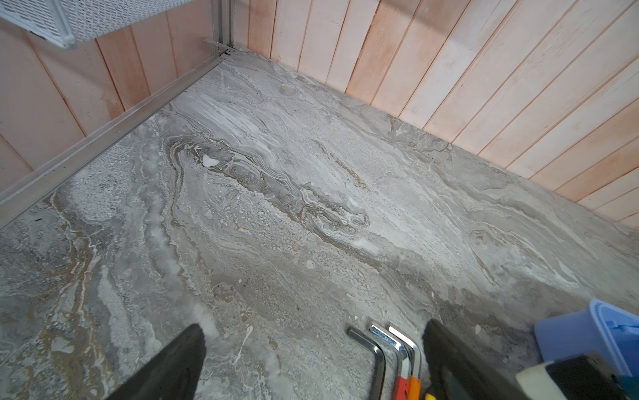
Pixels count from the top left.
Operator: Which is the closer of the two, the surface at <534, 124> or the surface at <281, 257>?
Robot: the surface at <281, 257>
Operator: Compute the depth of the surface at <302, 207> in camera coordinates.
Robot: roughly 11.7 inches
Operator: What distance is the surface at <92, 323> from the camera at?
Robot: roughly 7.1 inches
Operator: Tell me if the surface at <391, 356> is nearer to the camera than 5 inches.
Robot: no
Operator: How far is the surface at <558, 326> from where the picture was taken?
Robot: roughly 10.5 inches
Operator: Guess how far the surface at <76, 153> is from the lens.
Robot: roughly 12.0 inches
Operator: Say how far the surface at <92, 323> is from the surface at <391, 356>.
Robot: roughly 10.5 inches
